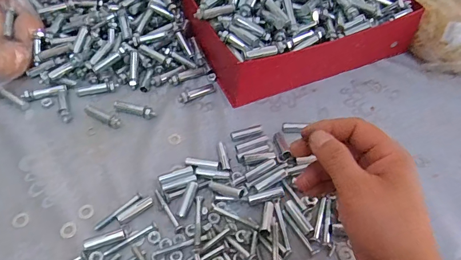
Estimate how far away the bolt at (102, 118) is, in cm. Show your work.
Opposite edges: (84, 108), (120, 125)
Real span: about 5.0 cm
Apparent span = sqrt((120 - 84)^2 + (125 - 108)^2) = 40 px
Focal length: about 360 px
Depth = focal length * real span / apparent span = 360 * 5.0 / 40 = 45.0 cm
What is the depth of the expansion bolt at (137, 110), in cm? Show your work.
Opposite edges: (113, 104), (156, 114)
Real span: about 5.6 cm
Apparent span = sqrt((156 - 113)^2 + (114 - 104)^2) = 44 px
Depth = focal length * real span / apparent span = 360 * 5.6 / 44 = 45.8 cm
